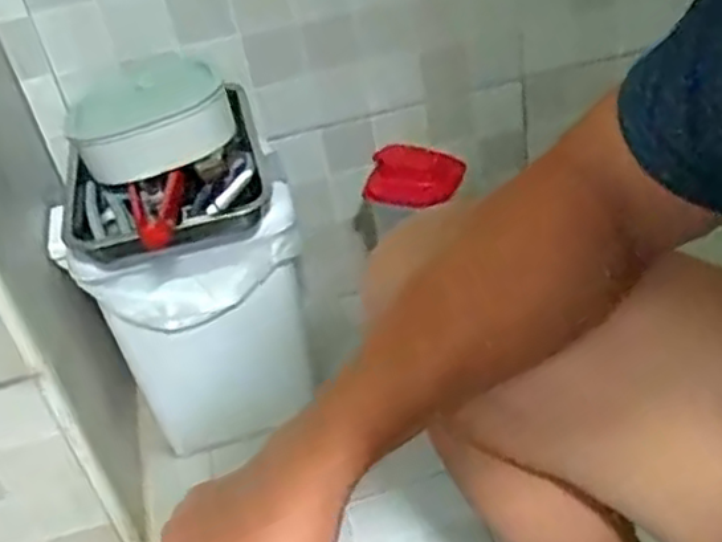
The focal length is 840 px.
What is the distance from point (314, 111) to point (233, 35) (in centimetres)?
14.7

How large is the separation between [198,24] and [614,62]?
0.644 meters

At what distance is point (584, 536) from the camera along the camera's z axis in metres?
0.596

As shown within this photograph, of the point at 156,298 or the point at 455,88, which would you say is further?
the point at 455,88

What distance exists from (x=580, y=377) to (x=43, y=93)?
826mm

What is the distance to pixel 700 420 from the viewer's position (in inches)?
18.20

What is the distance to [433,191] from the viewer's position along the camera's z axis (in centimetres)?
109.5

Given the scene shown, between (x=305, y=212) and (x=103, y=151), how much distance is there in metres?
0.377

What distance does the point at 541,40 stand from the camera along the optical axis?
126.0 cm

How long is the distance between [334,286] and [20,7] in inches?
22.32

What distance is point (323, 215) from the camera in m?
1.206

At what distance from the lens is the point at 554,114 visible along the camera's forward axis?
1310mm

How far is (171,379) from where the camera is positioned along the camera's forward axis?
1.067 meters

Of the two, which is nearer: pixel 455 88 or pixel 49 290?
pixel 49 290

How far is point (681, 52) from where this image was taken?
37.8 cm

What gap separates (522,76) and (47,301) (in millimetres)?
746

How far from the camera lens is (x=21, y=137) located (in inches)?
45.95

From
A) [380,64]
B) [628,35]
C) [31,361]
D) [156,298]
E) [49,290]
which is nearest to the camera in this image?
[31,361]

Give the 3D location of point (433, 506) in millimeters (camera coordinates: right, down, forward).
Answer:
(81, 260, 926)

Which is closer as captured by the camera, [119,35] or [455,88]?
[119,35]

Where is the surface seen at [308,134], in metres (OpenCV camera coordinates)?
(-0.072, -0.187, 1.158)

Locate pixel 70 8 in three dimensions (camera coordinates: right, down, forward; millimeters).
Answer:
(-344, -312, 1024)

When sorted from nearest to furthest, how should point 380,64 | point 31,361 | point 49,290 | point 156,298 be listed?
point 31,361
point 156,298
point 49,290
point 380,64
